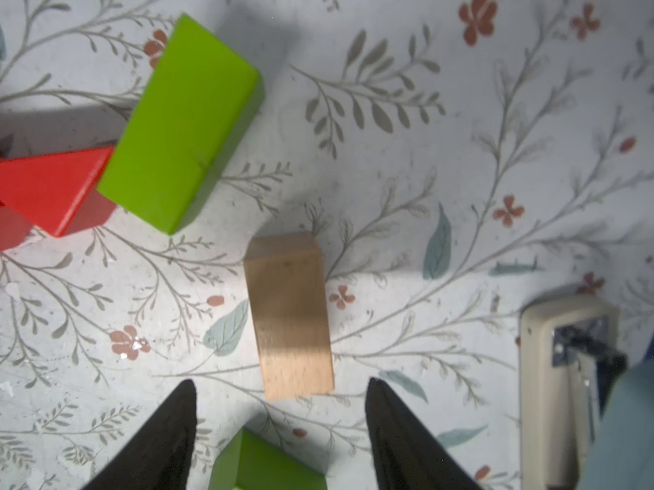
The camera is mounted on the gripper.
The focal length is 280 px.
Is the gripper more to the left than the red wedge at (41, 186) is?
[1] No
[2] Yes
[1] No
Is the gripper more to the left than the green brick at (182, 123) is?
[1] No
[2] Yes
[1] No
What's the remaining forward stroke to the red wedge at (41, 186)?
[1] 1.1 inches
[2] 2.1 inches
[1] 1.1 inches
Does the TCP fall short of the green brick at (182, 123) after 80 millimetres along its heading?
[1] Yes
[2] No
[2] No
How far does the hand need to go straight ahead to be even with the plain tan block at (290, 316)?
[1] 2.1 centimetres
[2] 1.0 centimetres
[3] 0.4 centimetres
[1] 2.1 centimetres
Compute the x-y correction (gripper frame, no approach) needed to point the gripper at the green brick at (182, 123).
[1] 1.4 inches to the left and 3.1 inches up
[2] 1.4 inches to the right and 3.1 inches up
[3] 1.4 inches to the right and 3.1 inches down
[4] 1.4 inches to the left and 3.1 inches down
[1] 1.4 inches to the left and 3.1 inches up
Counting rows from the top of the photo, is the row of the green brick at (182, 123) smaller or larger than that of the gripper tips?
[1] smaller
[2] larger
[1] smaller
